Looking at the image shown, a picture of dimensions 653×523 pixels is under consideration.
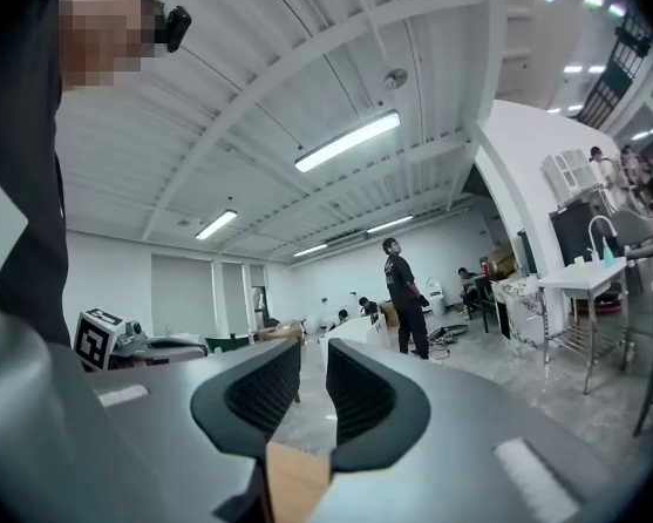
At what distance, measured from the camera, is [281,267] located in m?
5.198

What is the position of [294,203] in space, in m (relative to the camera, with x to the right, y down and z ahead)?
(-0.576, -1.061, 3.095)

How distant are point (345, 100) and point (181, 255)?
4238 mm

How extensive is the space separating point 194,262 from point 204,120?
3473 mm

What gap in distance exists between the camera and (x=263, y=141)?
1637 millimetres

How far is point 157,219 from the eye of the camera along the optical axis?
2.035 m

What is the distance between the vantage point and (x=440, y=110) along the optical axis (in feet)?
4.989

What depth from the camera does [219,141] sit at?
145.3 centimetres

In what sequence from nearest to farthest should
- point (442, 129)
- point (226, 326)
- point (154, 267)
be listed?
point (442, 129), point (154, 267), point (226, 326)

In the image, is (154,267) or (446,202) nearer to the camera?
(154,267)

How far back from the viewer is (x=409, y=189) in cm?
318.1

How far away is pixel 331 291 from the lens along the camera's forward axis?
16.738 feet

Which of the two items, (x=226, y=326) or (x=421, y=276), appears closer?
(x=226, y=326)

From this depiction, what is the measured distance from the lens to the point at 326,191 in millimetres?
2822

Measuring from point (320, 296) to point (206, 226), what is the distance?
11.702ft

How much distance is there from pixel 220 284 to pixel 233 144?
355.8 cm

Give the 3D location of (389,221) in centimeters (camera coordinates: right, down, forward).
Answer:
(162.4, -102.2, 433.3)

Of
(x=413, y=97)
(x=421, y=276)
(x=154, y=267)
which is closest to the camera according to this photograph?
(x=413, y=97)

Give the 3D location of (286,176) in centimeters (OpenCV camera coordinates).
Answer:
(-56.7, -122.1, 233.8)

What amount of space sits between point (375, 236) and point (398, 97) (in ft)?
11.794

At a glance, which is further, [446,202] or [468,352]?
[446,202]

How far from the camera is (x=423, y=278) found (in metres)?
4.631

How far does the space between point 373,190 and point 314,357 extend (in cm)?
346.9
